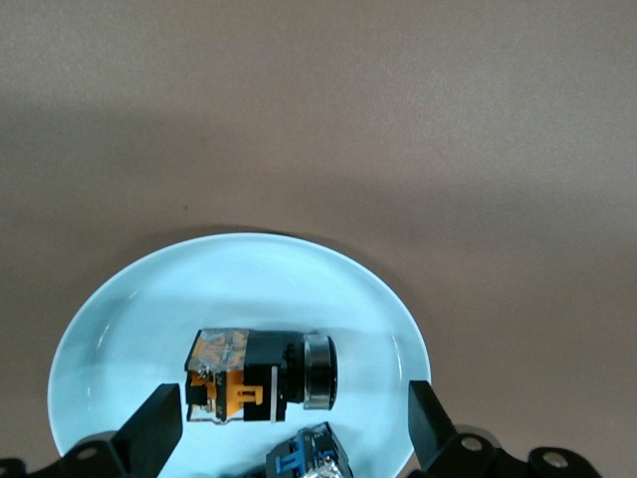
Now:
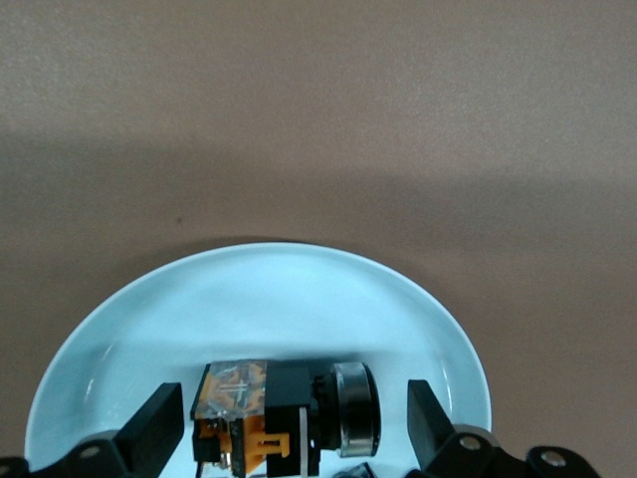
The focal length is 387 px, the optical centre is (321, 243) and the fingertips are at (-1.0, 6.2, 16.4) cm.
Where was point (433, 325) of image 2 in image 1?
[390, 312]
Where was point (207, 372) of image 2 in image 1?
[199, 337]
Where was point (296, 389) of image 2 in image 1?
[271, 353]
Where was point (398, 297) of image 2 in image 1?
[363, 286]
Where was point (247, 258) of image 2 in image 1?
[239, 244]
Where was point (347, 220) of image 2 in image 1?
[326, 219]
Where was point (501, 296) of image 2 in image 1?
[449, 292]
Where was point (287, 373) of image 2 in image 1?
[264, 341]
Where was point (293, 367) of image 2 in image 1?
[270, 337]
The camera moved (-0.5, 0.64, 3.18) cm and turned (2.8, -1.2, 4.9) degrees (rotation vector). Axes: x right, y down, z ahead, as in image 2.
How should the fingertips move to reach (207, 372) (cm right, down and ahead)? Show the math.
In image 1: (199, 337)
Lens distortion: small
Corrected for the turn = (199, 337) rotated by (-2.8, 1.2, -4.9) degrees = (216, 366)
Disparity in x = 216 - 207 = 9 px, too small to triangulate
Estimated depth ≈ 15.6 cm
Right of the camera = (x - centre x) · depth / focal length = (207 - 321) · 15.6 / 387 = -4.6 cm
Down from the camera = (y - centre y) · depth / focal length = (372 - 243) · 15.6 / 387 = 5.2 cm
Offset = (right, down, depth) - fingertips = (-4.6, 5.2, 15.6) - (-1.0, 6.2, 16.4) = (-3.6, -1.0, -0.8) cm
Between the fingers? maybe
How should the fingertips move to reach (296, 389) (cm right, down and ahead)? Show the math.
In image 1: (271, 353)
Lens distortion: small
Corrected for the turn = (271, 353) rotated by (-2.8, 1.2, -4.9) degrees = (289, 377)
Disparity in y = 377 - 389 = -12 px
Pixels from centre = 377 - 243 = 134 px
Depth = (focal length · move down - pixels from centre · move ahead) / disparity = (387 · 0.64 - 134 · 3.18) / (-12) = (247.68 - 426.12) / (-12) = -178.44 / (-12) = 14.9 cm
Right of the camera = (x - centre x) · depth / focal length = (296 - 321) · 14.9 / 387 = -1.0 cm
Down from the camera = (y - centre y) · depth / focal length = (389 - 243) · 14.9 / 387 = 5.6 cm
Offset = (right, down, depth) - fingertips = (-1.0, 5.6, 14.9) - (-1.0, 6.2, 16.4) = (0.0, -0.6, -1.5) cm
Between the fingers? yes
